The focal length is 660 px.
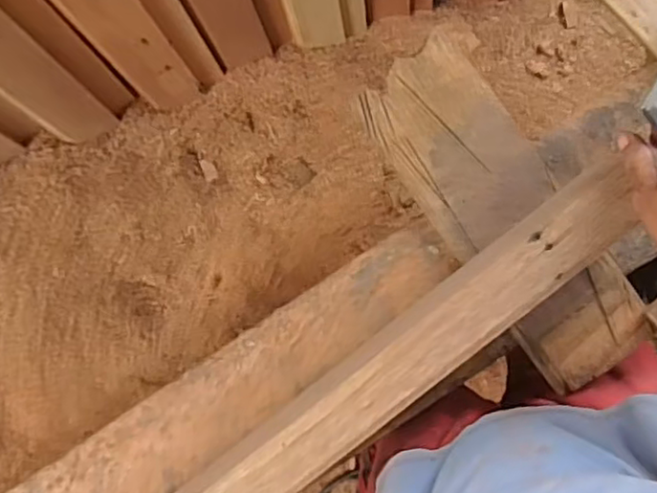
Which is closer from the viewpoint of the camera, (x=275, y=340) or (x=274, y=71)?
(x=275, y=340)

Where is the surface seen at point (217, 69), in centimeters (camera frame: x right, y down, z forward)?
(-14.0, -23.7, 90.9)

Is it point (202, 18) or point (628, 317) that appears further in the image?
point (202, 18)

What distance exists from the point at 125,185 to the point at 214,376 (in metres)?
0.33

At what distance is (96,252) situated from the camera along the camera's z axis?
91.9 centimetres

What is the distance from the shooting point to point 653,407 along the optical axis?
56.8 centimetres

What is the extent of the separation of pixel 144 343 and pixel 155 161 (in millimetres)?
239

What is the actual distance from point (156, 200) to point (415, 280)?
0.40 metres

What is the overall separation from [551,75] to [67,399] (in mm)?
787

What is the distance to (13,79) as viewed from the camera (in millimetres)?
773

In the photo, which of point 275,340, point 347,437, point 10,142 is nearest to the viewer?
point 347,437

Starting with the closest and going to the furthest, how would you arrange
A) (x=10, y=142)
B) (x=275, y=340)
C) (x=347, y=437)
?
(x=347, y=437)
(x=275, y=340)
(x=10, y=142)

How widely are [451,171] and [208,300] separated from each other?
0.41 metres

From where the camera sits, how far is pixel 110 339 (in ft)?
3.00

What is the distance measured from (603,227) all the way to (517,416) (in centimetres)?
20.0

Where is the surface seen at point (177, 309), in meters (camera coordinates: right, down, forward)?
(-0.186, 0.080, 0.922)

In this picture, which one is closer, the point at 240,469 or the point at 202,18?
the point at 240,469

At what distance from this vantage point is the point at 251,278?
90.7 cm

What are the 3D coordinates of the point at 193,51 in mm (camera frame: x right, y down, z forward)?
(-157, -239, 836)

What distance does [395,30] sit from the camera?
0.91m

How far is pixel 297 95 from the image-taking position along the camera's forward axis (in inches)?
35.98

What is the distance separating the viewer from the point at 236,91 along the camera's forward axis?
919 mm

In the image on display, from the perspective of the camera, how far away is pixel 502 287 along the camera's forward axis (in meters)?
0.56
